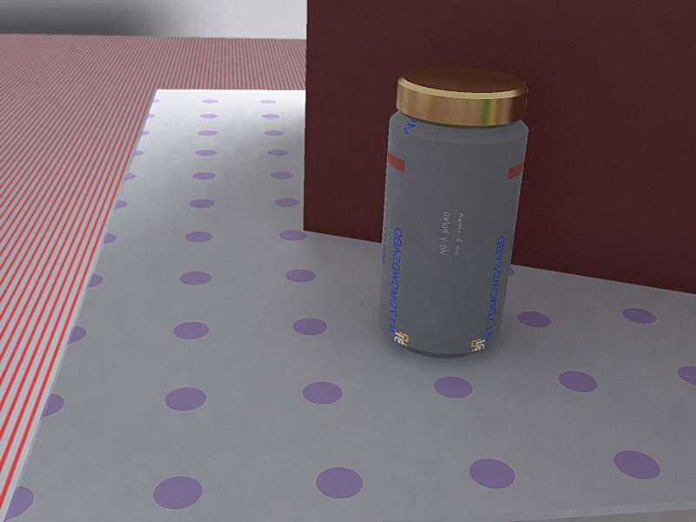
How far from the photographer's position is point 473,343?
0.371 meters

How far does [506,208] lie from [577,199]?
0.388ft

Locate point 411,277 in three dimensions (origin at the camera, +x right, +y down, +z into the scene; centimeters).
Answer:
(2.8, 0.8, 36.1)

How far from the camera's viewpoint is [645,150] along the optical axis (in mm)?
429

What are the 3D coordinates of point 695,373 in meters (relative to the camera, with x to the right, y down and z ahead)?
(0.163, 0.053, 0.374)

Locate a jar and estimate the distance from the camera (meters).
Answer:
(451,208), 0.340 meters

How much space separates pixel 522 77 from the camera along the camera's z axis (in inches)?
17.09

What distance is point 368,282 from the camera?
449mm

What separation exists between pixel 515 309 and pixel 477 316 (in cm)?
6.8

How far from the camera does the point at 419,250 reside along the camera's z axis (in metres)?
0.353

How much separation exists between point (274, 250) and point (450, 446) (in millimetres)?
202

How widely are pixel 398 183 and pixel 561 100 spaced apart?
0.135m

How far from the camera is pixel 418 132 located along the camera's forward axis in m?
0.335

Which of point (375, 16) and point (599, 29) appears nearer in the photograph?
point (599, 29)

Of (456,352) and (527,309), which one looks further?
(527,309)

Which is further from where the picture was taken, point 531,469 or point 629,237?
point 629,237

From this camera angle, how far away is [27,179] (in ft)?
7.864

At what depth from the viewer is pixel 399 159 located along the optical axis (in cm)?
34.7
